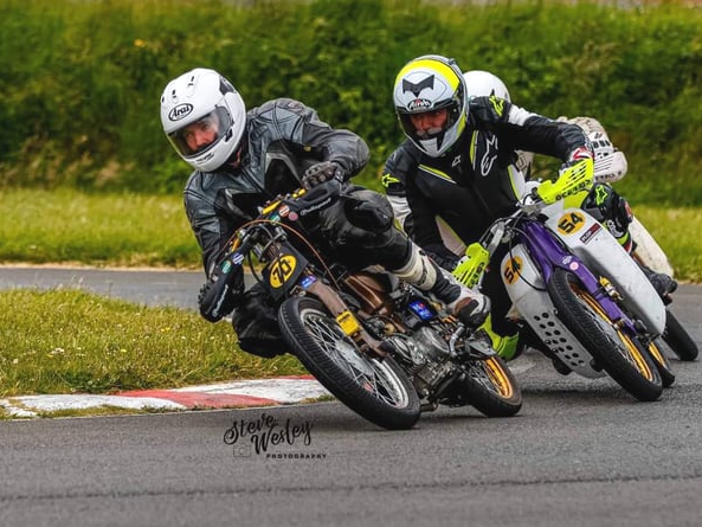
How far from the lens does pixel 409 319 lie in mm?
16484

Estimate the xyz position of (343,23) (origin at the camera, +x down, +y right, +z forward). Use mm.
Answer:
(-3194, -94, 45844)

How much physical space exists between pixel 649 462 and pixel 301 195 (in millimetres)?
2842

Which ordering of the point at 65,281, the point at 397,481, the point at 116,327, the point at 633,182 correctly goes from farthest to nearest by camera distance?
the point at 633,182 > the point at 65,281 > the point at 116,327 > the point at 397,481

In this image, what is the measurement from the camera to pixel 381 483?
42.2 feet

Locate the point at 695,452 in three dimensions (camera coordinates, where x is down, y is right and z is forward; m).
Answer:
(0.78, 1.43, 14.28)

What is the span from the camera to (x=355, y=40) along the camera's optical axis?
45.4m

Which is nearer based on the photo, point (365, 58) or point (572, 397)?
point (572, 397)

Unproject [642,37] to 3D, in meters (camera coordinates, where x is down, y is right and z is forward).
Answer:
(-2.86, 3.68, 43.62)

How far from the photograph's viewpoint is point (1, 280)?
1191 inches

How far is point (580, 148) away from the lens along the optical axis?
18.5m

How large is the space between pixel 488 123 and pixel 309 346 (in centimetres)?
450

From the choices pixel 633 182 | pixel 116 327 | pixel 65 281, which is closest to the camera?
pixel 116 327

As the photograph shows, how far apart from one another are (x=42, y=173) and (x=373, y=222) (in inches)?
1207

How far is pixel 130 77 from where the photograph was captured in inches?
1846

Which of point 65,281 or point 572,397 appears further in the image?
point 65,281

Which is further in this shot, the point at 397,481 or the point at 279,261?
the point at 279,261

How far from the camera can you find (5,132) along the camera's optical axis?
46.9 m

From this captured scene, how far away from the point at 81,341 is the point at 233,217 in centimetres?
281

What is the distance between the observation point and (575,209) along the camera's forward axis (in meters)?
18.4

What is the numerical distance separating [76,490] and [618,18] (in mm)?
32416

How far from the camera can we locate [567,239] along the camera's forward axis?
1809 centimetres

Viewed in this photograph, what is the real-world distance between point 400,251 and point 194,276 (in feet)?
49.9
